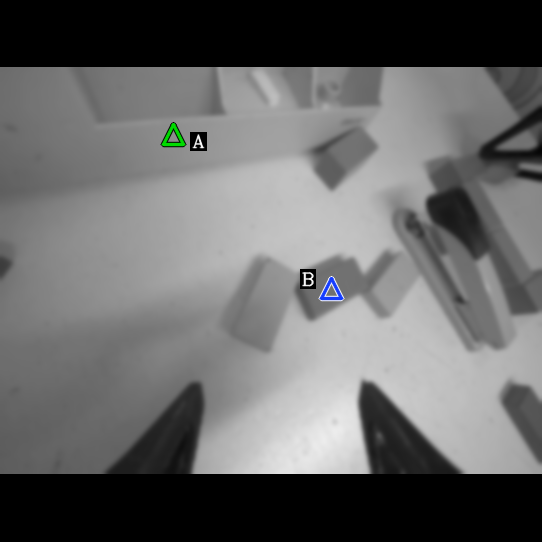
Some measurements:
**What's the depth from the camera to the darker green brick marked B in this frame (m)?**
Depth: 0.183 meters.

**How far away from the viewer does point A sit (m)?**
0.156 meters or so.

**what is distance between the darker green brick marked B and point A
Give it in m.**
~0.155 meters

